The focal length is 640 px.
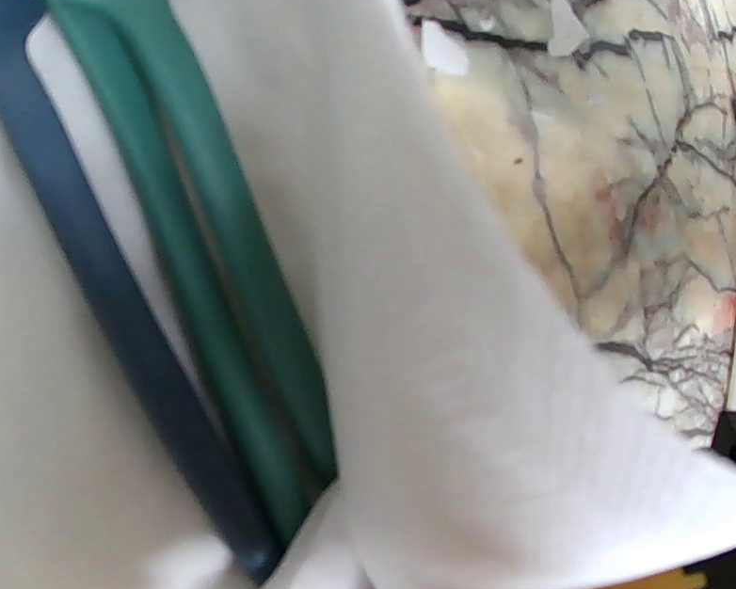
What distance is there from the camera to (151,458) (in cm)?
9.3

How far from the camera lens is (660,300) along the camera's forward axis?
8.78 inches

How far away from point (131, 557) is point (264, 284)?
1.99 inches

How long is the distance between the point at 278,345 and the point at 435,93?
0.064m

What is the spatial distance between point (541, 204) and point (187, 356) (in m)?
0.101

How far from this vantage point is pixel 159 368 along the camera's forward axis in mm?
90

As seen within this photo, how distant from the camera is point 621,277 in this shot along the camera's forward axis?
0.640ft

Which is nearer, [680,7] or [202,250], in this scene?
[202,250]

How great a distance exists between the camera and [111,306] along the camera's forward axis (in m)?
0.084

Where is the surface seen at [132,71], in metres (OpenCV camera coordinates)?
(-0.033, -0.032, 0.080)

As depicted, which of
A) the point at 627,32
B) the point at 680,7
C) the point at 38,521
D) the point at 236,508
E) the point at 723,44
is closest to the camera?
the point at 38,521

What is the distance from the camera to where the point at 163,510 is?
3.77 inches

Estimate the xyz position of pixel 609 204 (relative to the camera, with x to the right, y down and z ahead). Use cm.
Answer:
(7.5, -2.8, 18.4)

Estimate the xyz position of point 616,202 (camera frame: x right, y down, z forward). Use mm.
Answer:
(79, -30, 186)

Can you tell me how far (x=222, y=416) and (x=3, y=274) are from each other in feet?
0.140

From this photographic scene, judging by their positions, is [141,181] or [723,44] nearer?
[141,181]

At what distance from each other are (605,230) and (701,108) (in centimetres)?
11.7

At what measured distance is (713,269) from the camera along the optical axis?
0.886 feet

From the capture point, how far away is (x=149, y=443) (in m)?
0.093

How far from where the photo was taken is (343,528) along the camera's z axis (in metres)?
0.106

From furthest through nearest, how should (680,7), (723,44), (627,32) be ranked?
(723,44) → (680,7) → (627,32)

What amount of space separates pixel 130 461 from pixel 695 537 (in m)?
0.090

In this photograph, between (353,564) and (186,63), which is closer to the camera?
(186,63)
